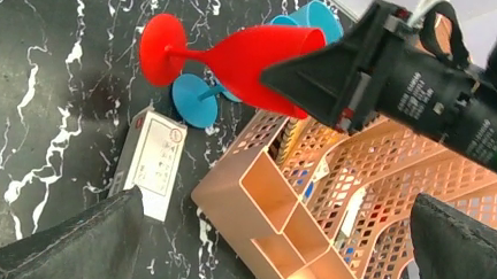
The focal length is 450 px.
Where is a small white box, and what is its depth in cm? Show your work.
Position in the image: (154, 141)
Opposite edges: (121, 153), (177, 171)
Size in pixels = √((177 - 121)² + (171 - 153)²) = 59 px
True size ≈ 6.2 cm
Depth = focal length · true size / size in pixels = 450 · 6.2 / 59 = 47.3 cm
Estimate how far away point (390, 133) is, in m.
0.73
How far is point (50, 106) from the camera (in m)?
0.45
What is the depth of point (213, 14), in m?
0.66
